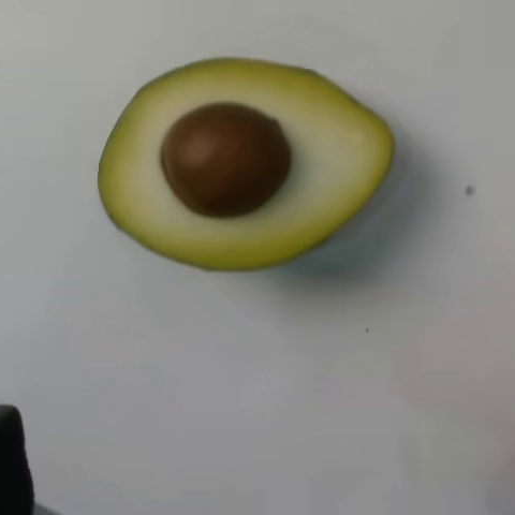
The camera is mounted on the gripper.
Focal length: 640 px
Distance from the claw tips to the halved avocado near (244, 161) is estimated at 83 mm.
